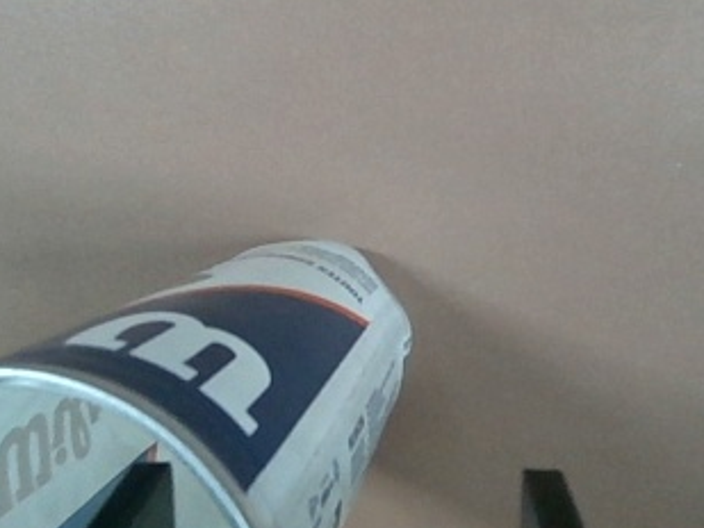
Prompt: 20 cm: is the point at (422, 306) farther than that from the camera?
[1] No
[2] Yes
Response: [2] Yes

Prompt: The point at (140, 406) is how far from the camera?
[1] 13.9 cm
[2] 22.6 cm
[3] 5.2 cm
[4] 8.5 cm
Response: [1] 13.9 cm

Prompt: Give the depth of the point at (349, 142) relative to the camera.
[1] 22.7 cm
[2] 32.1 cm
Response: [2] 32.1 cm

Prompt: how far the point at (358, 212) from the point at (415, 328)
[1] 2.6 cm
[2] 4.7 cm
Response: [2] 4.7 cm

